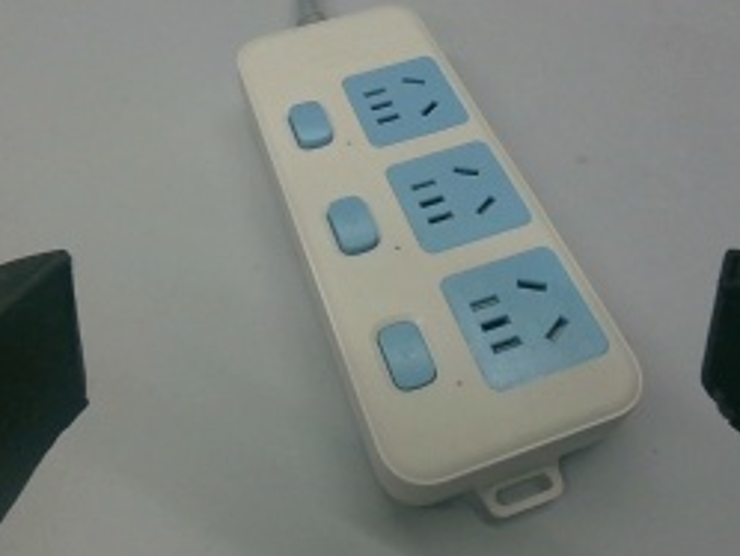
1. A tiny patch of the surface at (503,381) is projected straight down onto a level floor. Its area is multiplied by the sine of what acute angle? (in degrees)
87
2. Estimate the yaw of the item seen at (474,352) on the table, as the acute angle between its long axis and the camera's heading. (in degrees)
20
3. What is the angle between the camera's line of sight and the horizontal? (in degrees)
60
